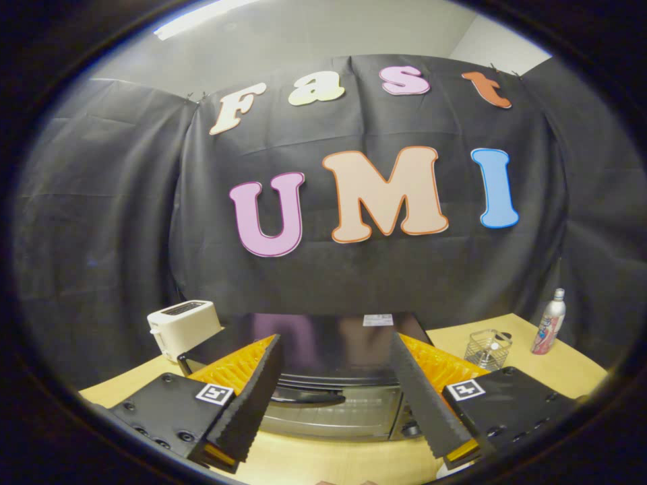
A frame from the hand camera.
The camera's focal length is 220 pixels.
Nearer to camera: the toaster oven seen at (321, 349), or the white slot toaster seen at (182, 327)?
The toaster oven.
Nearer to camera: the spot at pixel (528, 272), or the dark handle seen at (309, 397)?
The dark handle seen at (309, 397).
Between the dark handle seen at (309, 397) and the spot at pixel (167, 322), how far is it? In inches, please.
Approximately 17.7 inches.
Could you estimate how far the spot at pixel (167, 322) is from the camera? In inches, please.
Approximately 16.2 inches.
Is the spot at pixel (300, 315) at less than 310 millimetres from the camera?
No.
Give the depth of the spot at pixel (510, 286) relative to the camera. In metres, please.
Approximately 0.524 metres.
